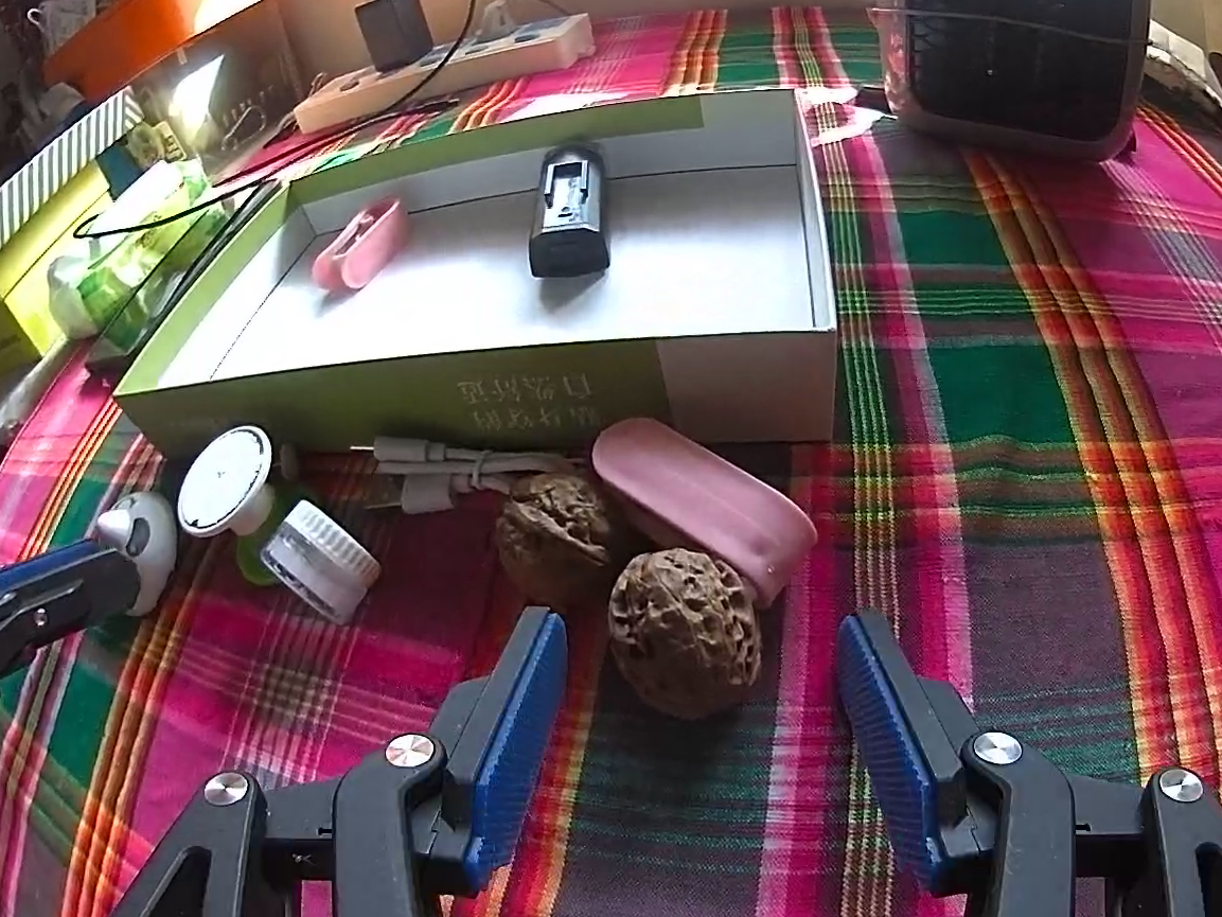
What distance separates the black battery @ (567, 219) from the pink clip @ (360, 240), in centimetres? That's roughly 9.5 centimetres.
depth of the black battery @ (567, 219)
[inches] 7.9 inches.
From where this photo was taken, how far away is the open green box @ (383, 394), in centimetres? 15.1 centimetres from the camera.
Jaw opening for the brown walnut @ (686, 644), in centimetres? Maybe 2.7 centimetres.
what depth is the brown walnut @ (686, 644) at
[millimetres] 104 millimetres or so.
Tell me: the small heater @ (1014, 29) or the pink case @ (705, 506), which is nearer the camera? The pink case is in front.
